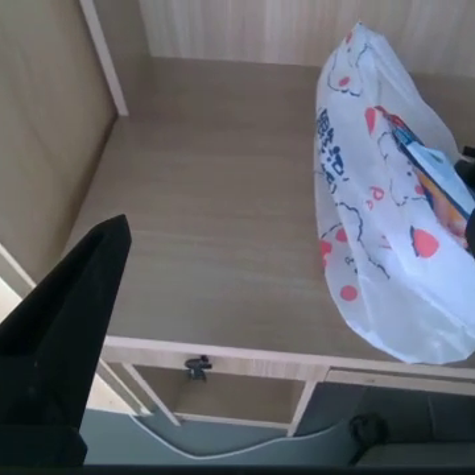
<question>Measure the package for me, longest side. [meters] Round it. Answer in a sentence.</question>
<answer>Based on the photo, the length of the package is estimated at 0.36 m.</answer>
<question>From the camera, how far is the package? [meters] Round it. Answer in a sentence.</question>
<answer>The camera sees the package at a depth of 0.40 m.</answer>
